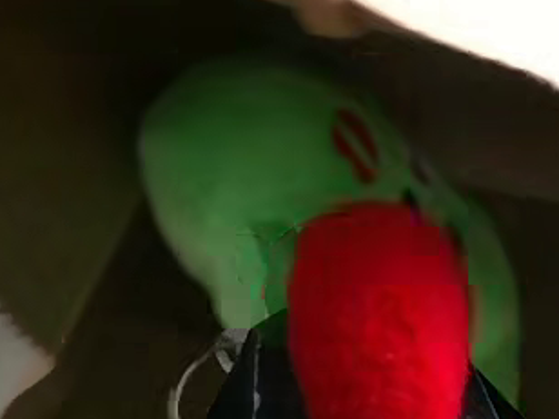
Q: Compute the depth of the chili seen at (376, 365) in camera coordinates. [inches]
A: approx. 2.4 inches
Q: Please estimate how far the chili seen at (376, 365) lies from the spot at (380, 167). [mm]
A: approx. 66 millimetres
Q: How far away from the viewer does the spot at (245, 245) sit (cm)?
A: approx. 11.6 centimetres
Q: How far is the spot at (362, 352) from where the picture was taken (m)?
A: approx. 0.063 metres
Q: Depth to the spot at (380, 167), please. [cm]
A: approx. 12.4 centimetres
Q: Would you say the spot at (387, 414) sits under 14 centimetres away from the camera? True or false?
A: true
